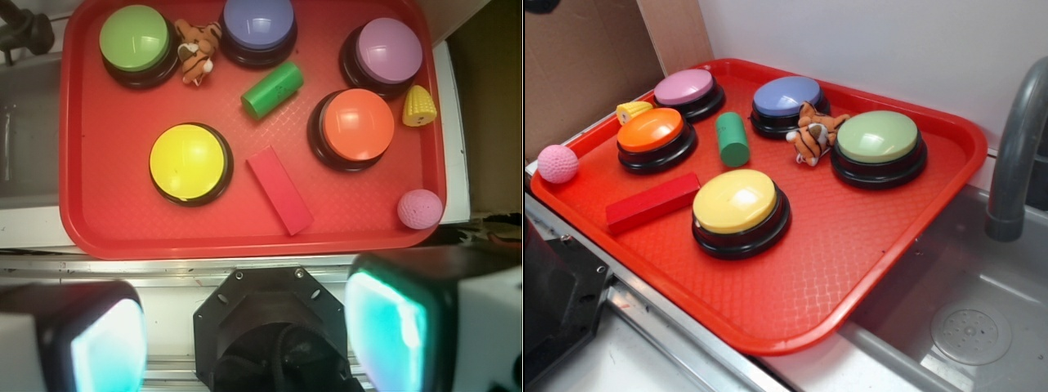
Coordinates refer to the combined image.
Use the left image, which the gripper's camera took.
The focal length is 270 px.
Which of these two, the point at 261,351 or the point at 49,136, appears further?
the point at 49,136

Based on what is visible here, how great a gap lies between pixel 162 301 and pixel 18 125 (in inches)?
10.47

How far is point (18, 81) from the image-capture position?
0.294m

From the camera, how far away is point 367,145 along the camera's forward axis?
26.0 centimetres

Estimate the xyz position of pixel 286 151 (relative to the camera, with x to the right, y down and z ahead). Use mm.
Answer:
(41, -52, 292)

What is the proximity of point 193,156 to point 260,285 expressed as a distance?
0.465 ft

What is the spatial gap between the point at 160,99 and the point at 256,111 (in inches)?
4.28

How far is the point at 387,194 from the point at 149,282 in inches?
10.77

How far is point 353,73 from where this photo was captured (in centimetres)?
28.2

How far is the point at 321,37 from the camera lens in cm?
29.8

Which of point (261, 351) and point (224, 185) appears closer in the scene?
point (261, 351)

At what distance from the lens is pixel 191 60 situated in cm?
26.8

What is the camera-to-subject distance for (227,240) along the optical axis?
285mm

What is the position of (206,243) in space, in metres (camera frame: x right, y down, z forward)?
(-0.044, 0.046, 0.282)

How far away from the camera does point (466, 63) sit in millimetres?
288

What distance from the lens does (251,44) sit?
10.41 inches
